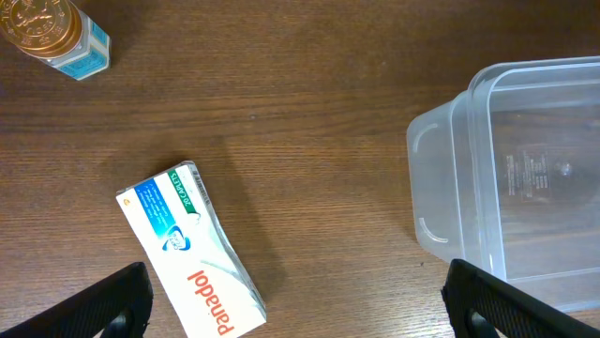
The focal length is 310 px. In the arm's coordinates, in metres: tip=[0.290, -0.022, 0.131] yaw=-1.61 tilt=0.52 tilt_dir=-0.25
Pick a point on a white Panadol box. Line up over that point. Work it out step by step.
White Panadol box: pixel (165, 205)
Where the gripper would land: (277, 222)
Gap right in the picture ≈ -0.073 m
Gap up in the picture ≈ 0.015 m
Picture right, in the arm's axes = (cos(yaw), sin(yaw)) = (cos(-1.61), sin(-1.61)) = (-0.039, -0.999)
Picture up, in the arm's axes = (-sin(yaw), cos(yaw)) = (0.999, -0.039)
Move = gap right × picture right + gap up × picture up = -0.073 × (-0.039, -0.999) + 0.015 × (0.999, -0.039) = (0.018, 0.072) m
New position = tip + move = (0.290, -0.022) + (0.018, 0.072) = (0.308, 0.050) m
Length of the move = √(0.018² + 0.072²) = 0.074 m
Lined up before moving (within 0.02 m)? 0.074 ≥ 0.02, so no
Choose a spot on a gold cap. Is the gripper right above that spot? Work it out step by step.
Gold cap: pixel (40, 23)
Where the gripper would land: (277, 222)
Gap right in the picture ≈ -0.138 m
Gap up in the picture ≈ 0.118 m
Picture right, in the arm's axes = (cos(yaw), sin(yaw)) = (cos(-1.61), sin(-1.61)) = (-0.039, -0.999)
Picture up, in the arm's axes = (-sin(yaw), cos(yaw)) = (0.999, -0.039)
Move = gap right × picture right + gap up × picture up = -0.138 × (-0.039, -0.999) + 0.118 × (0.999, -0.039) = (0.123, 0.133) m
New position = tip + move = (0.290, -0.022) + (0.123, 0.133) = (0.413, 0.111) m
Length of the move = √(0.123² + 0.133²) = 0.181 m
Lined up (within 0.02 m)? 0.181 ≥ 0.02, so no
